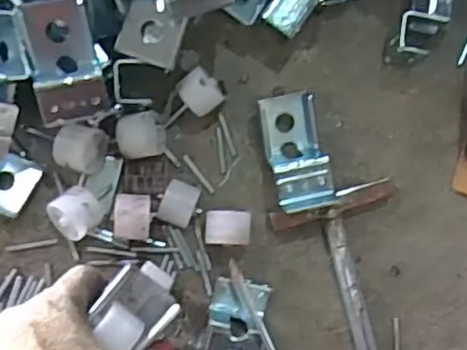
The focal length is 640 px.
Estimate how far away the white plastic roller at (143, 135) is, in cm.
49.8
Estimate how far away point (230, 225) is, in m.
0.487
